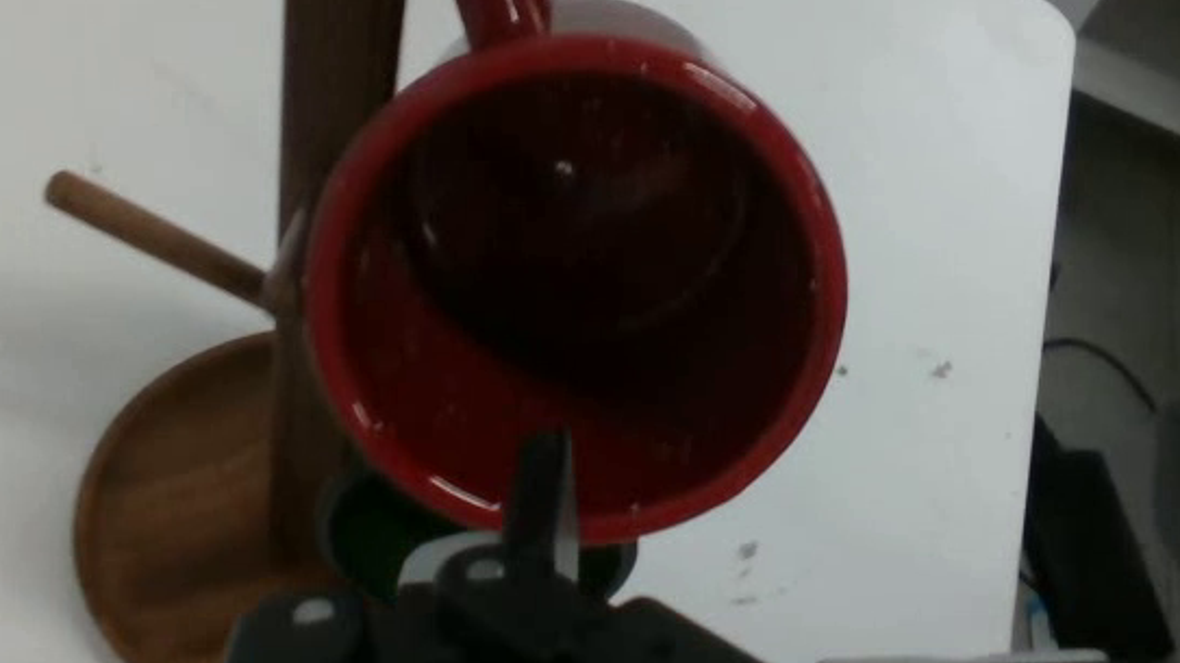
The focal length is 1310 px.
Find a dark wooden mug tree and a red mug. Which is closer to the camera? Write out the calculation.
Dark wooden mug tree: pixel (214, 464), depth ≈ 44.1 cm
Red mug: pixel (576, 233), depth ≈ 32.6 cm
Compare the depths: 32.6 < 44.1
Closer: red mug
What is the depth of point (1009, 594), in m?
0.515
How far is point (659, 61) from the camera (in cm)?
22.0
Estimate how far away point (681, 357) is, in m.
0.312
